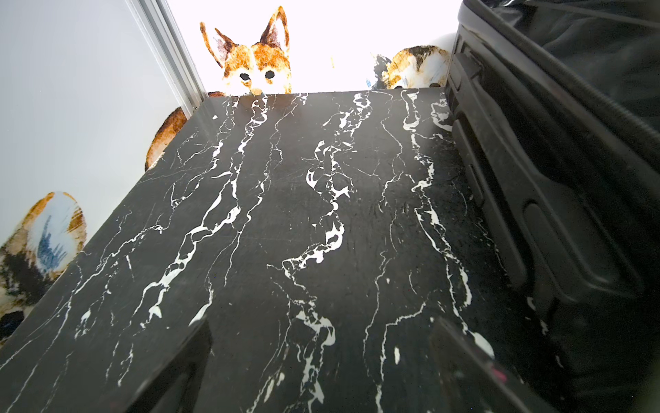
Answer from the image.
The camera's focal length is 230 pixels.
Find the distance between the spot at pixel (365, 146) and the camera.
(A) 0.28m (B) 0.14m (C) 0.60m
(A)
Can you tell me which is farther away, the spot at pixel (138, 21) or the spot at pixel (271, 391)?
(A) the spot at pixel (271, 391) (B) the spot at pixel (138, 21)
(B)
What distance is the spot at pixel (57, 221) from the camera at?
(A) 0.51m (B) 2.19m (C) 1.06m (D) 0.25m
(D)
Report the depth value at the spot at pixel (278, 223).
(A) 0.22m (B) 0.41m
(A)
Tell me how far into the scene the spot at pixel (440, 58) sits, measured from the camera.
(A) 0.38m (B) 0.74m
(A)
Find the depth of the spot at pixel (501, 243).
(A) 0.09m (B) 0.16m (C) 0.26m (D) 0.43m
(B)
